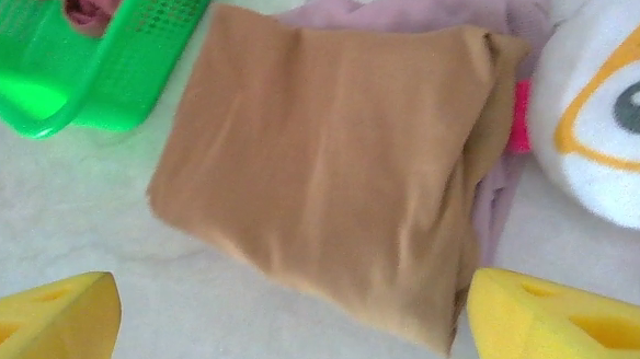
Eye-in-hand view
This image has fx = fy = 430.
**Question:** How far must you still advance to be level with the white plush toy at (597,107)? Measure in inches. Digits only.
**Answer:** 4.0

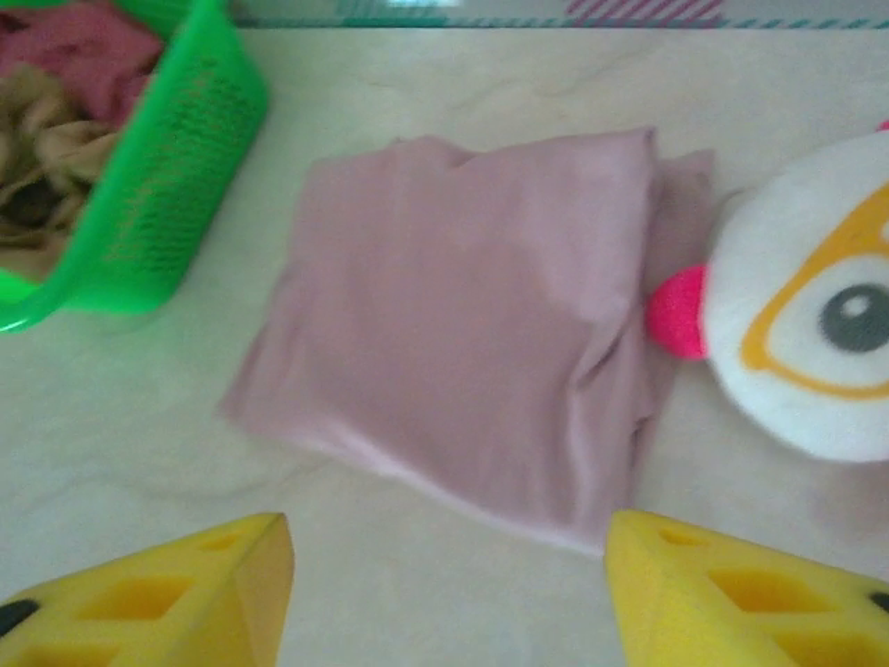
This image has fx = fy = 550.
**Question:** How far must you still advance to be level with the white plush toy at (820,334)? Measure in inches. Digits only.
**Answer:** 3.6

